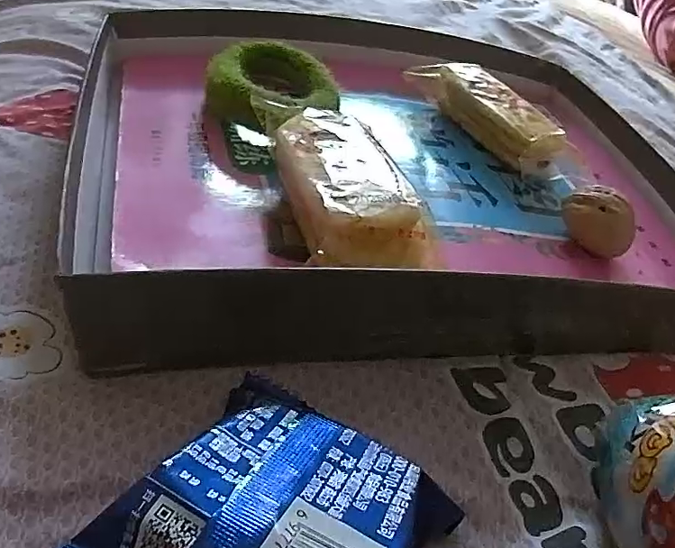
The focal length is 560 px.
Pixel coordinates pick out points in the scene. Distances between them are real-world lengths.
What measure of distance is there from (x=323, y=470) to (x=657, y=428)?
93 millimetres

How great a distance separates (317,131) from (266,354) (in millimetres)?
94

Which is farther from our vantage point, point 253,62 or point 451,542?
point 253,62

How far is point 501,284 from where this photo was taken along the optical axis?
161 mm

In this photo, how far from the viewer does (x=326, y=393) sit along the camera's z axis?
0.511 feet

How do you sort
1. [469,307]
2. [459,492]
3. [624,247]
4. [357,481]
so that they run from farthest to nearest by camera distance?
[624,247] > [469,307] > [459,492] > [357,481]

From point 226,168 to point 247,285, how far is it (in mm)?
97

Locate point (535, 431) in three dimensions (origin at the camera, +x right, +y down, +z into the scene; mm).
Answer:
(64, 45, 163)

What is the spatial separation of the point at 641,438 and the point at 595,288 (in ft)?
0.183

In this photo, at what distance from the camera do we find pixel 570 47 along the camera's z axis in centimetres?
54.6

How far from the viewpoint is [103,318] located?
0.133 m

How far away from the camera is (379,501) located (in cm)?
11.1

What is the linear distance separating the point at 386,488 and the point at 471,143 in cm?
21.8

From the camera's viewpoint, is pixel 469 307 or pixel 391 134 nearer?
pixel 469 307

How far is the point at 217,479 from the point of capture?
0.344ft

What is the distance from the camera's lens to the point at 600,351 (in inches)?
7.82

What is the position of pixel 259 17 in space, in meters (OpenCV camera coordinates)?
(-0.037, -0.157, 0.311)

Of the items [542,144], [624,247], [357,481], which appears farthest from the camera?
[542,144]

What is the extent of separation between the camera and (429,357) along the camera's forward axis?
0.174 m

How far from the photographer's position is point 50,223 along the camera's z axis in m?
0.185

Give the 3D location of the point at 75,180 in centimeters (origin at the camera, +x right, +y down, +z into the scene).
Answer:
(-8.0, -3.3, 16.2)

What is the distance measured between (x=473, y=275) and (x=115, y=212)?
0.402 ft
